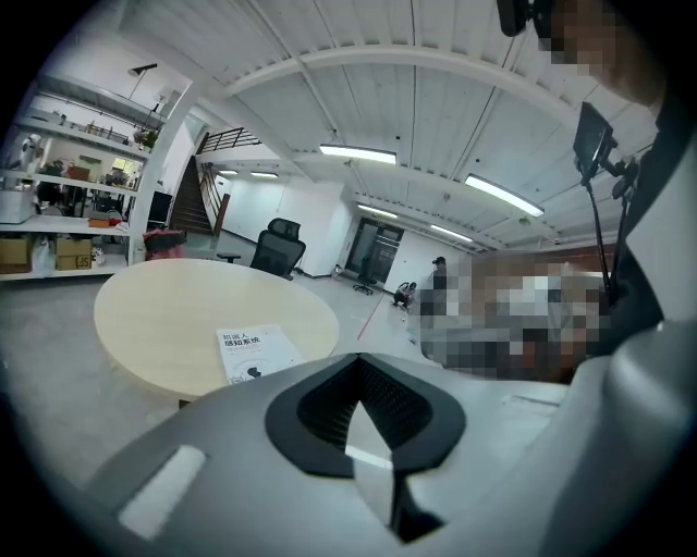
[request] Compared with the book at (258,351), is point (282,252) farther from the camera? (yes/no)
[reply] Yes.
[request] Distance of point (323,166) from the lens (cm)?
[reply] 357.4
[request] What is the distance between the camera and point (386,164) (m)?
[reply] 2.664
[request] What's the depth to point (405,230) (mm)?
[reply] 5191
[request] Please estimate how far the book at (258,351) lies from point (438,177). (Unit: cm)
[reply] 335.9
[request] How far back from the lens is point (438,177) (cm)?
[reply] 245.5
